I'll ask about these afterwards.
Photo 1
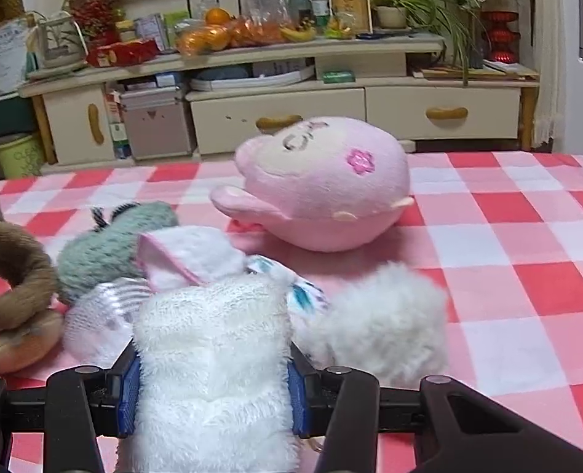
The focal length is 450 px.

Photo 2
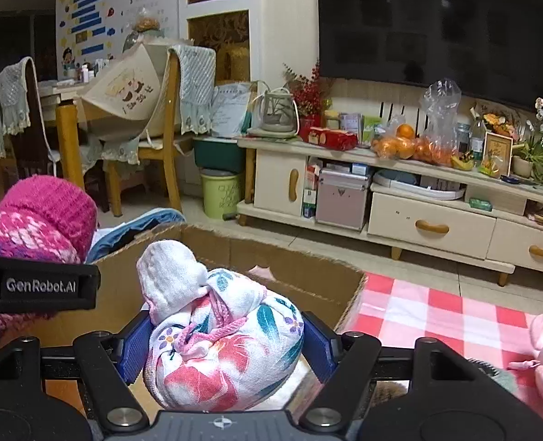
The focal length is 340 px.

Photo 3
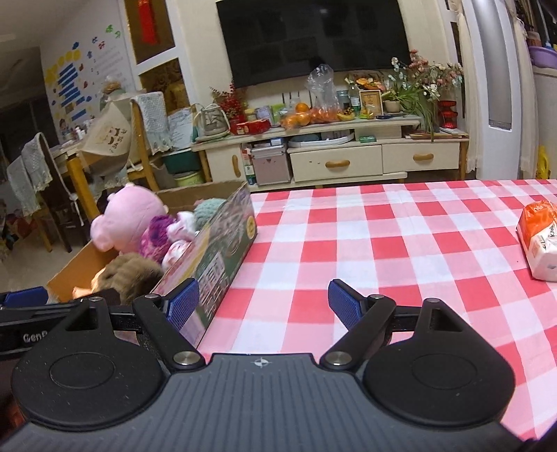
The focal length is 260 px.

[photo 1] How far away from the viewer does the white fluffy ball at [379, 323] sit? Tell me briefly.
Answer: Depth: 180mm.
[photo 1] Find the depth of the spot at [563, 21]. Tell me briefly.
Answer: About 1061mm from the camera.
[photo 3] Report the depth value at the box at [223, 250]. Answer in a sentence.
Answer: It's 331mm away.
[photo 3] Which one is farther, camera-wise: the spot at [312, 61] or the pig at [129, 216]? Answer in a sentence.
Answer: The spot at [312, 61] is further away.
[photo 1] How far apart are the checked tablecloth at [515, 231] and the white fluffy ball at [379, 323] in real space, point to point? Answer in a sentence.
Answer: I get 190mm.
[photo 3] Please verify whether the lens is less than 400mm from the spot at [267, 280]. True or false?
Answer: true
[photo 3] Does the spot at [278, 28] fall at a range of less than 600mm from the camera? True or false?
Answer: false
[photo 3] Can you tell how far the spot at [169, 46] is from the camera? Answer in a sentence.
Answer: It's about 1463mm away.
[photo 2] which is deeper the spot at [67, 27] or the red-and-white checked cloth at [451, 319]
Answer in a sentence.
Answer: The more distant is the spot at [67, 27].
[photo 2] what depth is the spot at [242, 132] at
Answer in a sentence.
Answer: The camera is 1621mm from the spot at [242, 132].
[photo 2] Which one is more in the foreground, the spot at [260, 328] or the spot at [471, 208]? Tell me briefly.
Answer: Closer: the spot at [260, 328]
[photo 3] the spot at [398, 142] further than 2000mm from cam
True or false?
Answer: false
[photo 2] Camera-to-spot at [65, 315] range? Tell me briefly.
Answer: Depth: 240mm.
